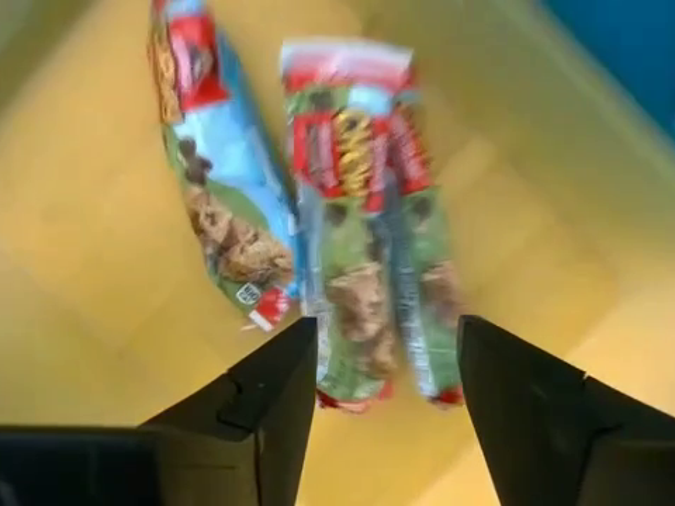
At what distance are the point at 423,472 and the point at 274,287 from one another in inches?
4.31

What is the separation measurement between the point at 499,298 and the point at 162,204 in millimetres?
144

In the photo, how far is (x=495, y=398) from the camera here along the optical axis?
0.08m

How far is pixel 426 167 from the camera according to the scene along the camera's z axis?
6.08 inches

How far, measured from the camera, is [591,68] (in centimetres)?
18.1

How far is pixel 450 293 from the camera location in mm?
163

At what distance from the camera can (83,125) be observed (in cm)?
17.5

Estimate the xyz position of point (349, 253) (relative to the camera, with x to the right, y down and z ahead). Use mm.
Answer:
(4, 0, 154)

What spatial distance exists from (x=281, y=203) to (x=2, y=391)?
144 mm

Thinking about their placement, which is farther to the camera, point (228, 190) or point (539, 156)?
point (539, 156)

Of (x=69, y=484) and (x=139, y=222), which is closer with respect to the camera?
(x=69, y=484)

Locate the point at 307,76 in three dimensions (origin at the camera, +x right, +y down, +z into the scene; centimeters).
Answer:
(-1.0, -5.5, 14.3)

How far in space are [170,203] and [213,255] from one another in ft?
0.11

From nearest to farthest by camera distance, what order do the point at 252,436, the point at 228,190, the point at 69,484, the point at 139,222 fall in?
the point at 69,484, the point at 252,436, the point at 228,190, the point at 139,222

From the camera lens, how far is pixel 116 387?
0.19 m

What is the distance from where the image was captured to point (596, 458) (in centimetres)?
5.5

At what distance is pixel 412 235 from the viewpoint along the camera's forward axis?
0.510 ft

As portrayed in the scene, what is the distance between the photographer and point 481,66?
180mm

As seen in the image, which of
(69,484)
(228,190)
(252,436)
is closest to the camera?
(69,484)

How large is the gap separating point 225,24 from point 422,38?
7.6 centimetres

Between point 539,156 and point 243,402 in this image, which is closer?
point 243,402

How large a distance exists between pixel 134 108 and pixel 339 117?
0.09 metres

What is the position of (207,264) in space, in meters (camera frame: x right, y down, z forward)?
(-0.049, 0.005, 0.170)
